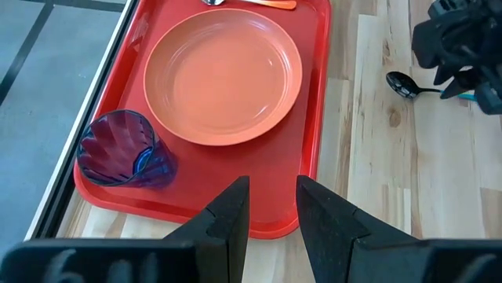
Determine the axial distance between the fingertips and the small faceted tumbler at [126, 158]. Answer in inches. around 9.5 inches
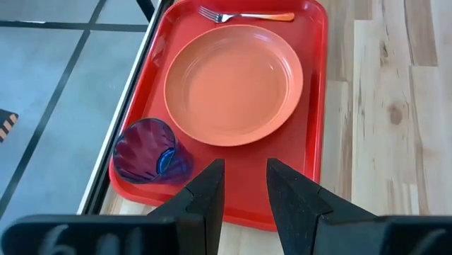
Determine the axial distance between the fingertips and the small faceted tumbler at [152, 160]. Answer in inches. around 10.1 inches
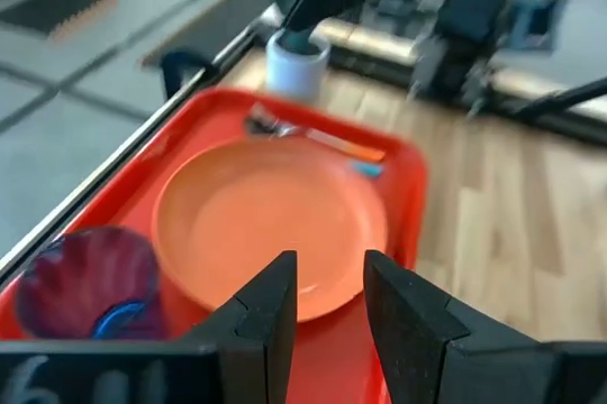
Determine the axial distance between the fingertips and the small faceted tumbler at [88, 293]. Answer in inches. around 6.6 inches
